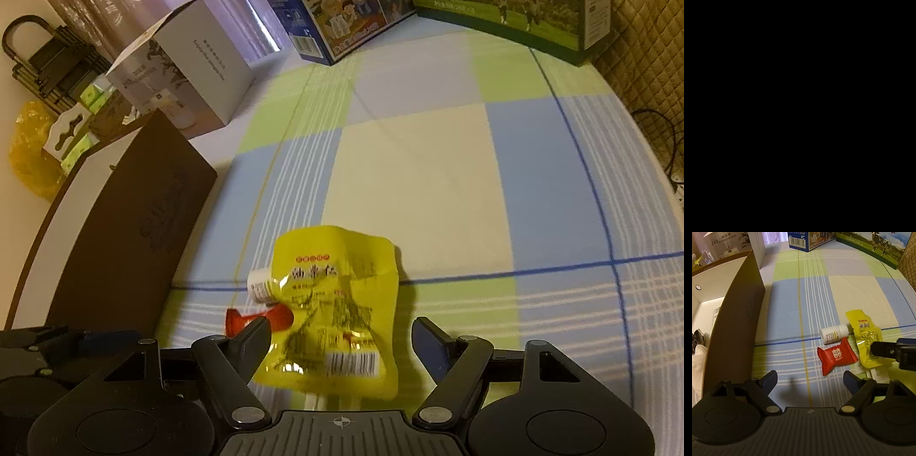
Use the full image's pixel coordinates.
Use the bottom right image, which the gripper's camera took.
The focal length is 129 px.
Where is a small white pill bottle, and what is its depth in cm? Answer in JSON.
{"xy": [834, 334], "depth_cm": 21.2}
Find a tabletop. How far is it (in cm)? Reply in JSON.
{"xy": [788, 318], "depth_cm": 25.0}
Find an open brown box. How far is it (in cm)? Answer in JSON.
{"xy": [733, 328], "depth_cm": 15.0}
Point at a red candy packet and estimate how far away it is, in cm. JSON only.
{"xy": [836, 358], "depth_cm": 19.5}
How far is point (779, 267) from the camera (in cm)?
32.1
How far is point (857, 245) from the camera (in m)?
0.37
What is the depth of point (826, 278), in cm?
29.9
